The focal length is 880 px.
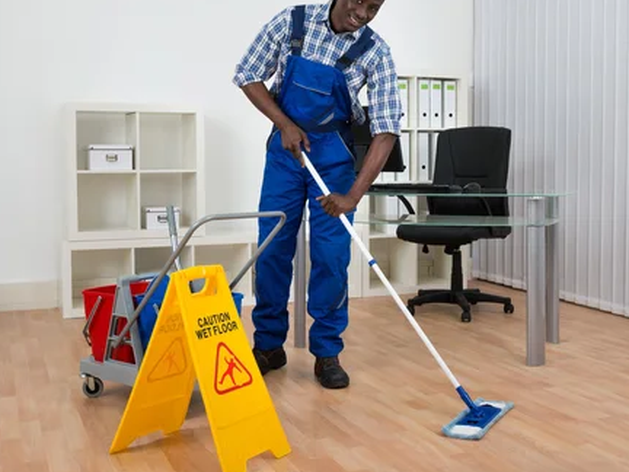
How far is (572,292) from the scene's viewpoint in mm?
4843

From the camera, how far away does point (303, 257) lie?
3818mm

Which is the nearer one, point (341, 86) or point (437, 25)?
point (341, 86)

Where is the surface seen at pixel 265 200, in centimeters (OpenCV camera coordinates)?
(-18, -13, 318)

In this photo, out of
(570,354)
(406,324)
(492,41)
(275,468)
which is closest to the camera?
(275,468)

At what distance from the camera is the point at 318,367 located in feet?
10.7

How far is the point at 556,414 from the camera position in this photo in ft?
9.18

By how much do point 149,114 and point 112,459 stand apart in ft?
9.28

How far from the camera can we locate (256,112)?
206 inches

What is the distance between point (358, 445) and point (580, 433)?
67cm

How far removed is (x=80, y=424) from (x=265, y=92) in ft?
4.10

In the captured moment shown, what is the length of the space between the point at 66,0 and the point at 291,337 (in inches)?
89.9

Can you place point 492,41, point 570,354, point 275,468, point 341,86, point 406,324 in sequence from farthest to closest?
point 492,41 → point 406,324 → point 570,354 → point 341,86 → point 275,468

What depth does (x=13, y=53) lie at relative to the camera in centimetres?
475

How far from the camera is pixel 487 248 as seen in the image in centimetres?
572

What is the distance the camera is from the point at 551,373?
131 inches

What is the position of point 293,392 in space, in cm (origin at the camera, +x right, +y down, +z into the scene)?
(-7, 55, 312)

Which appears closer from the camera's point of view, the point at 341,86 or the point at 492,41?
the point at 341,86

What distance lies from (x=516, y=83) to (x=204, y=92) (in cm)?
187

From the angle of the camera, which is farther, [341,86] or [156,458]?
[341,86]

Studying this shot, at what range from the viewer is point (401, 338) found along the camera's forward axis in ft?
13.1

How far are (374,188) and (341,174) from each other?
647 mm

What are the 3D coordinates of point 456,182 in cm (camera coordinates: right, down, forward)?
(75, -28, 461)
